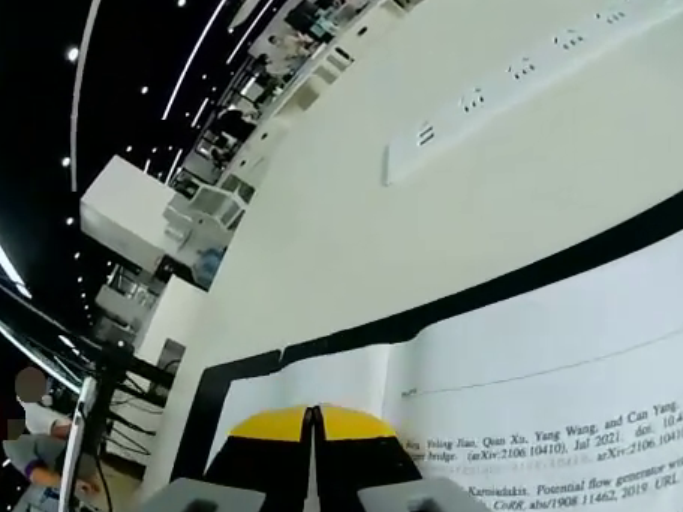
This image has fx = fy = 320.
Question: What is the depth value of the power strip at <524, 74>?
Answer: The power strip at <524, 74> sits about 14.7 cm away.

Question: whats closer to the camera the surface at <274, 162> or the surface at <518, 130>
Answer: The surface at <518, 130>.

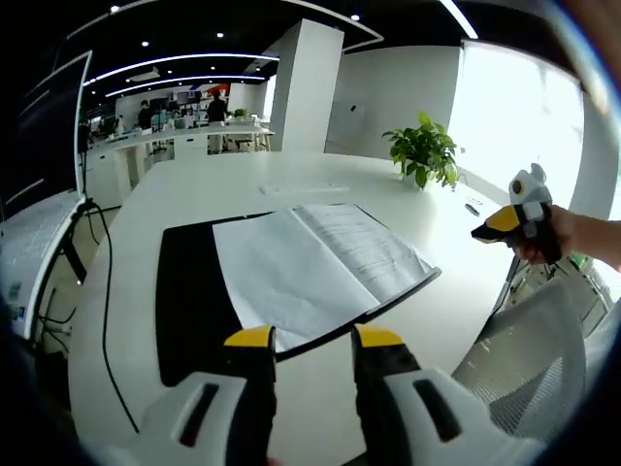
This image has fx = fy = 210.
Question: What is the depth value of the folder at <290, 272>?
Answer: The folder at <290, 272> sits about 30.6 cm away.

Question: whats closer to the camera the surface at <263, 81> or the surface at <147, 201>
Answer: The surface at <147, 201>.

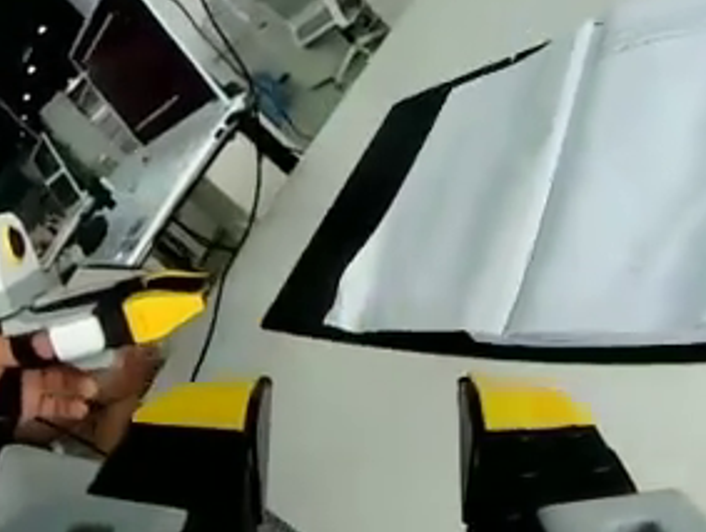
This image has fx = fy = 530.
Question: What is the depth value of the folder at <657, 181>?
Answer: The folder at <657, 181> sits about 25.6 cm away.

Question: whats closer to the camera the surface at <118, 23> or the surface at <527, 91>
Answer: The surface at <527, 91>.

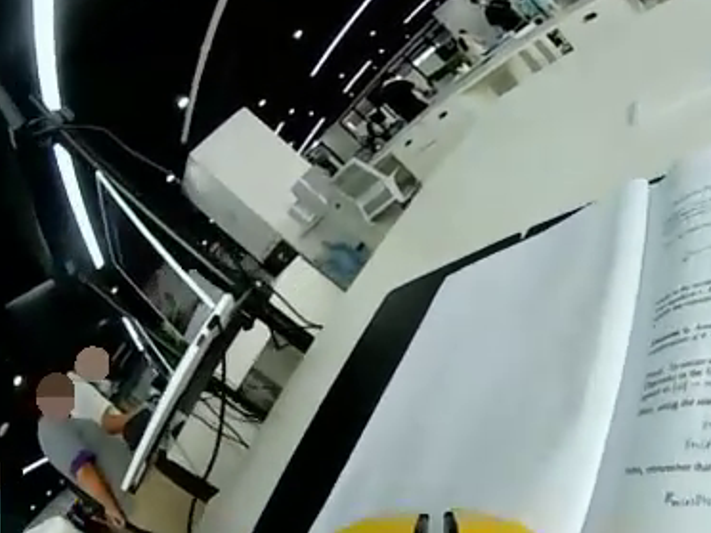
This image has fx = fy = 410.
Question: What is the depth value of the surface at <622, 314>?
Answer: The surface at <622, 314> sits about 12.8 cm away.

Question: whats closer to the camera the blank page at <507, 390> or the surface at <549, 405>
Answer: The surface at <549, 405>.

